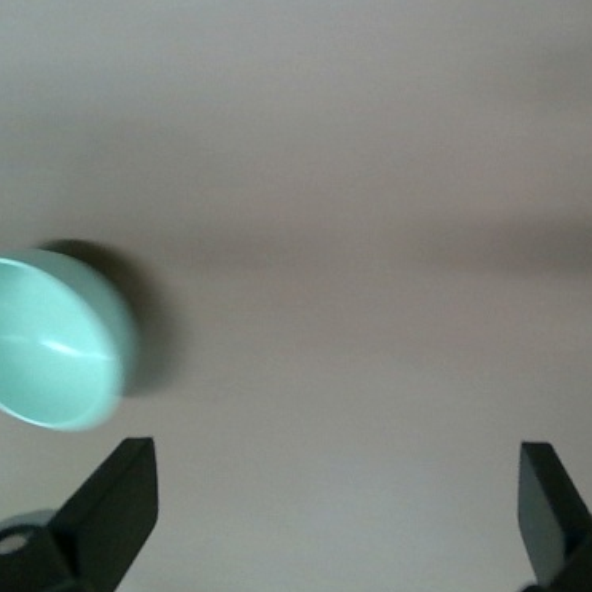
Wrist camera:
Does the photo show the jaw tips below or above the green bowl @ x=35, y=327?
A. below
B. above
A

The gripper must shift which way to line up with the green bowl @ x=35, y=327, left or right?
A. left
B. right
A

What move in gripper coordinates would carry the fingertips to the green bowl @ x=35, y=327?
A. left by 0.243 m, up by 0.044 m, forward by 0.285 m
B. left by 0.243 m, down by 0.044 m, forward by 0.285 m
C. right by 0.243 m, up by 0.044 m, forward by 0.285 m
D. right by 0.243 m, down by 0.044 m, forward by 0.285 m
B

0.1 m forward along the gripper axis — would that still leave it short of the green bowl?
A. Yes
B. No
A

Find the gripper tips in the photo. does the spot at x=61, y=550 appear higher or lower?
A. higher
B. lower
B

